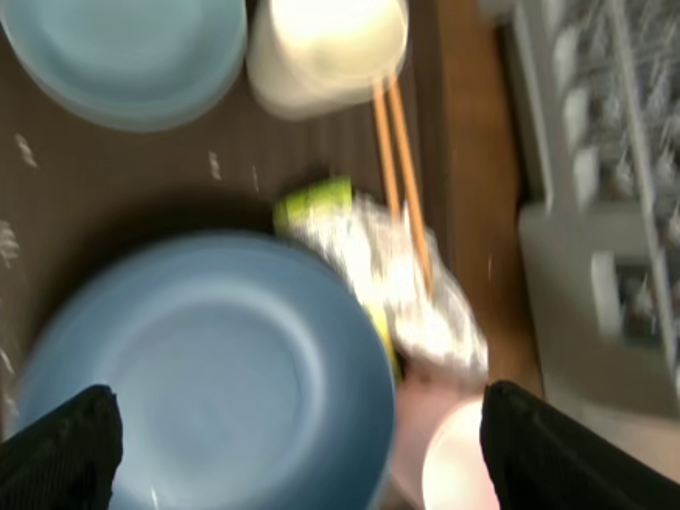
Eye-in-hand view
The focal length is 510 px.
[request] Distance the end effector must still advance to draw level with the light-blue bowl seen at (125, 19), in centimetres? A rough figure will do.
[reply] Approximately 24 centimetres.
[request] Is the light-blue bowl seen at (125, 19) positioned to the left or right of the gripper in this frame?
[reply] Pretty sure it's left.
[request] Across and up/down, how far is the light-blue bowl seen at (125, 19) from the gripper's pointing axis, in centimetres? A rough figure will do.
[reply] Move the gripper 10 centimetres left and 5 centimetres up.
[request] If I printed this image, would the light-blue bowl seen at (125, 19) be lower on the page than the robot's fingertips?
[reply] No.
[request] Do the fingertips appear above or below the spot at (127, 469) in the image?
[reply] The fingertips appear above the spot at (127, 469) in the image.
